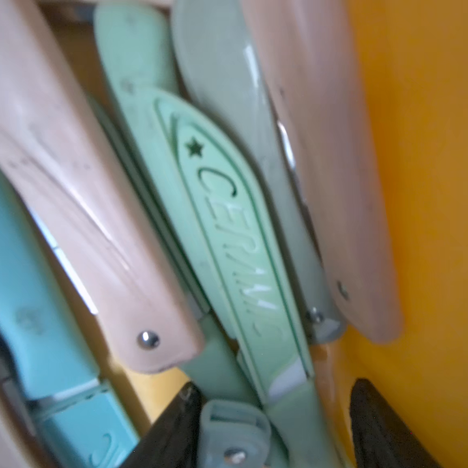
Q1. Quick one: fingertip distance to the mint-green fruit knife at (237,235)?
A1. roughly 5.9 centimetres

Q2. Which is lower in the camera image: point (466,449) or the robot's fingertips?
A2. point (466,449)

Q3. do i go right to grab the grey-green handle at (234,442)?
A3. no

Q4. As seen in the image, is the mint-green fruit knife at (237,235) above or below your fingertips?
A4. above

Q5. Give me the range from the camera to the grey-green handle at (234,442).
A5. roughly 8.0 centimetres

